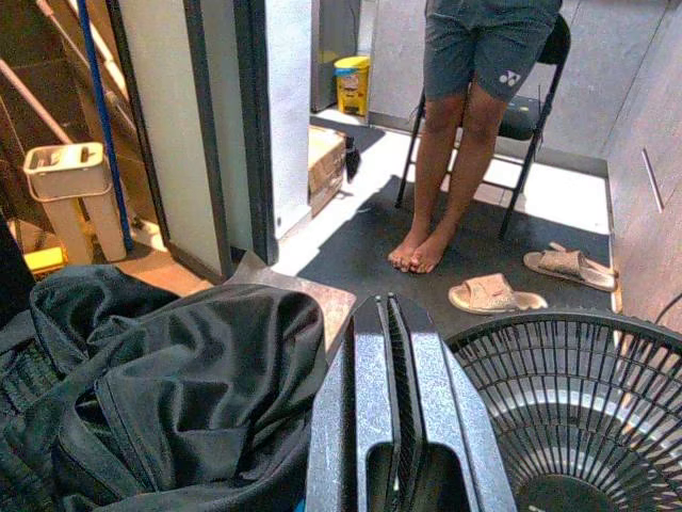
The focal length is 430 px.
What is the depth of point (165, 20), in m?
0.88
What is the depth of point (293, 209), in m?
1.34
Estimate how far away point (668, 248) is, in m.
1.04
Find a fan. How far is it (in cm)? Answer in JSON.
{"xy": [579, 386], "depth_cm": 34.3}
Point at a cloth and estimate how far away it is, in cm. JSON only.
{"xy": [178, 408], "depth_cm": 28.1}
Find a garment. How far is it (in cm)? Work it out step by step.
Location: (491, 40)
Endpoints: (425, 50), (540, 50)
Size in the image = 540 − 425 = 115 px
True size ≈ 29.8 cm
Depth = focal length × true size / size in the image = 430 × 29.8 / 115 = 111.4 cm
